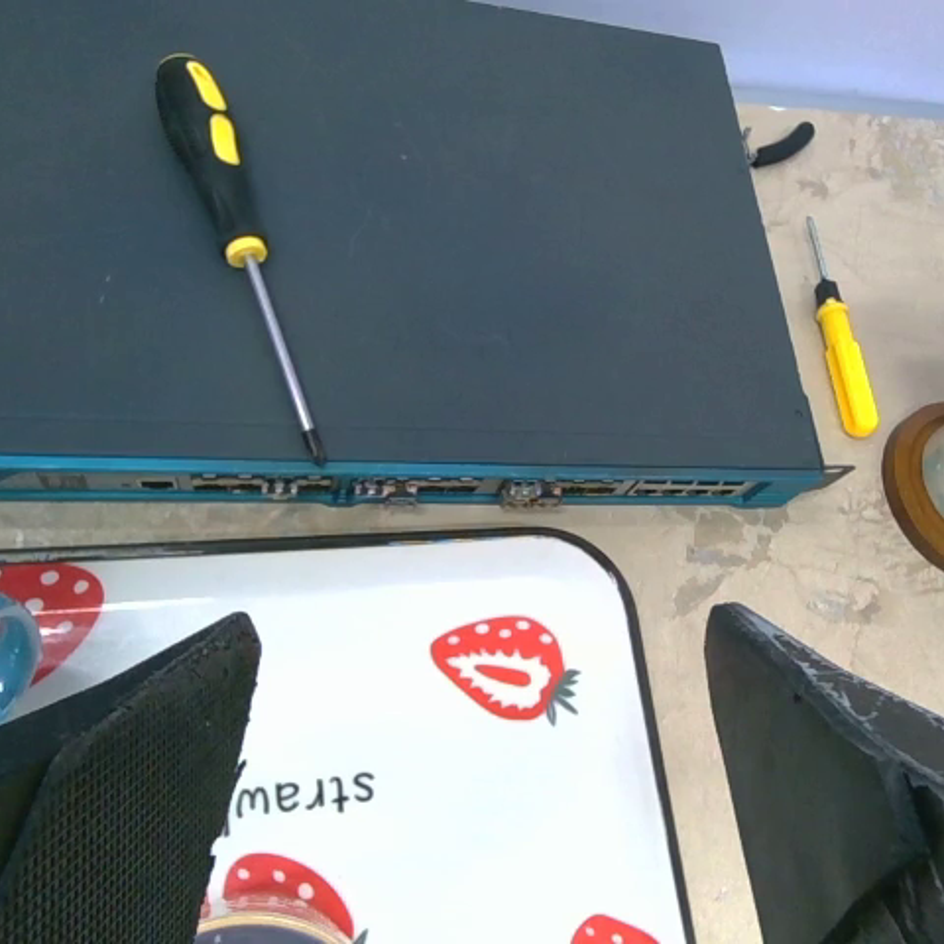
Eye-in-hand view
What advance is still needed to bring the fingertips level with the black-and-yellow screwdriver at (191,103)? Answer in a sentence.
=> I'd say 28.8 cm.
Lateral offset, tool tip to the small yellow screwdriver at (852,388)? Tell me briefly.
=> Looks like 19.0 cm to the right.
How far am I from the strawberry-print tray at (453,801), measured at the fingertips? Tell me briefly.
=> About 22.9 cm from the strawberry-print tray.
By how much should the gripper move forward to bring its tips level with the small yellow screwdriver at (852,388)? Tell me briefly.
=> About 28.0 cm.
